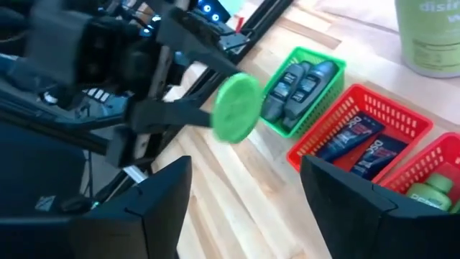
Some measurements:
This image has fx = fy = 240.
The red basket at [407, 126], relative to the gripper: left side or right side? right
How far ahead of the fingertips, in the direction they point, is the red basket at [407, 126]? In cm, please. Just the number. 19.0
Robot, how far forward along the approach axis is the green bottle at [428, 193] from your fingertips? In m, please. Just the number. 0.127
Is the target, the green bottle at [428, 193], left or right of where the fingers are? right
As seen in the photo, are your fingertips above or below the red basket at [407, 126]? below
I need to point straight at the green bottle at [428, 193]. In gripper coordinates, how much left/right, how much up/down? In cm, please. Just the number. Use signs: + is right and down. 21.8, 10.6
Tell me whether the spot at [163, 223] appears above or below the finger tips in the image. below
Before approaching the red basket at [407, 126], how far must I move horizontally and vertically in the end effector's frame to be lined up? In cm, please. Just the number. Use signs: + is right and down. 22.4, 4.8
